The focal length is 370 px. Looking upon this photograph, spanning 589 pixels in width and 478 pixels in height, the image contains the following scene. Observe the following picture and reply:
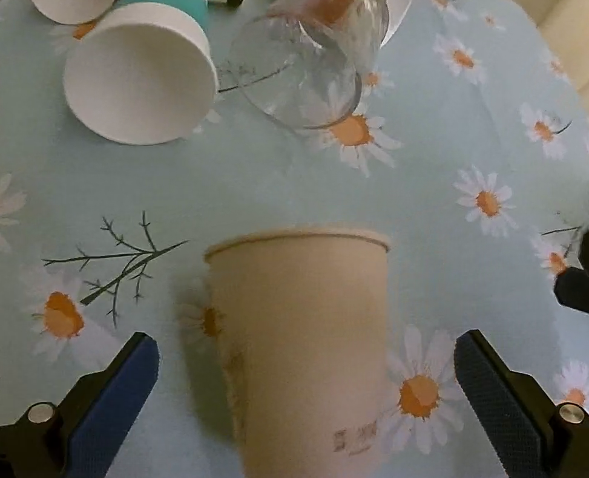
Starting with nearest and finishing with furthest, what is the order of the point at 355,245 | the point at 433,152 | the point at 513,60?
the point at 355,245, the point at 433,152, the point at 513,60

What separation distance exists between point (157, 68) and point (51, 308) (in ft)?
0.39

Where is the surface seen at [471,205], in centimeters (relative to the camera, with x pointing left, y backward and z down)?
(-11.3, -22.0, -2.1)

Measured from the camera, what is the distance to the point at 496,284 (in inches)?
7.99

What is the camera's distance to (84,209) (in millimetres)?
165

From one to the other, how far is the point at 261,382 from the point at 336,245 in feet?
0.16

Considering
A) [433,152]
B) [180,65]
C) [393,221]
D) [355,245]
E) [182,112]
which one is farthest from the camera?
[433,152]

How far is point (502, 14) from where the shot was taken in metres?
0.35

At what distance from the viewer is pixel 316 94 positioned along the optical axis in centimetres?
22.1

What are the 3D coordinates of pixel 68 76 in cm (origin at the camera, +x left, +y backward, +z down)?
(10.4, -13.7, -7.3)

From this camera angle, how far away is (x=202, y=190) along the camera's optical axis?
0.600 ft

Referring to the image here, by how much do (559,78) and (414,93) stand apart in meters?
0.26

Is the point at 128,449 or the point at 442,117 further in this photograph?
the point at 442,117

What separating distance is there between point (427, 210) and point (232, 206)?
11.2cm

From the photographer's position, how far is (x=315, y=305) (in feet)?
0.37

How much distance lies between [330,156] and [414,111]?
0.08m

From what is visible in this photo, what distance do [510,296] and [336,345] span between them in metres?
0.15

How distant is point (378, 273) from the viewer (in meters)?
0.13

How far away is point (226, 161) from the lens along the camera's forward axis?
0.19 metres

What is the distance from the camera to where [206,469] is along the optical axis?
137 mm

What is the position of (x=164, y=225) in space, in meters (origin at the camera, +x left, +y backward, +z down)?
(0.062, -0.172, -0.006)

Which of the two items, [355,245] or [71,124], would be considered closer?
[355,245]

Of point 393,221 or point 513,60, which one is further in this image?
point 513,60
